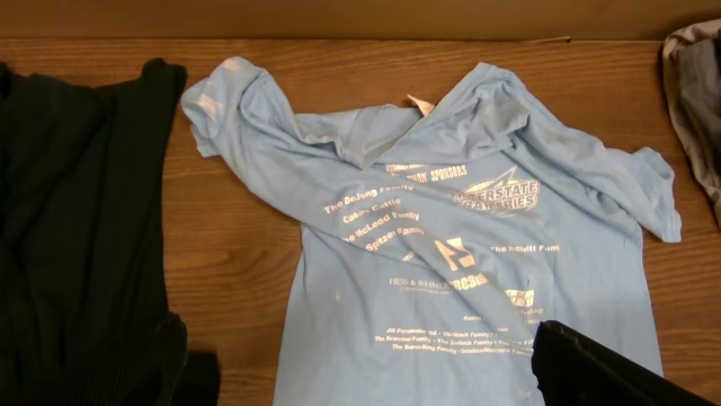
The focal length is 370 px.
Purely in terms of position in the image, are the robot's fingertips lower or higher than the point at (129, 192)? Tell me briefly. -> In the image, the robot's fingertips appear lower than the point at (129, 192).
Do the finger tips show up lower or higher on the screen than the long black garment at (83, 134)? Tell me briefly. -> The finger tips are lower in the image.
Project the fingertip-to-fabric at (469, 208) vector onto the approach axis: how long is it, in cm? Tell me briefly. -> Estimated 32 cm.
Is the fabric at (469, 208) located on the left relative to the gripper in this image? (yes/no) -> no
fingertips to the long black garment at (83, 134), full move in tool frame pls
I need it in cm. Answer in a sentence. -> Move 29 cm to the left, 3 cm down and 31 cm forward.
